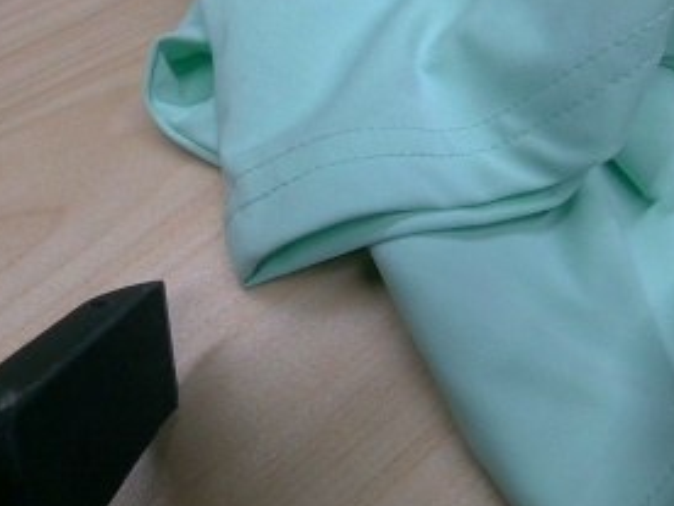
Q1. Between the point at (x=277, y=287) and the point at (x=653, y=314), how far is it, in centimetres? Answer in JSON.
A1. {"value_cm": 7.0}

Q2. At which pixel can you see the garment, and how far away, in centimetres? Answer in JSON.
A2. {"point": [548, 165], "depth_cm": 8.9}

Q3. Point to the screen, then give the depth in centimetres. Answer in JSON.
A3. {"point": null, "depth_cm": null}

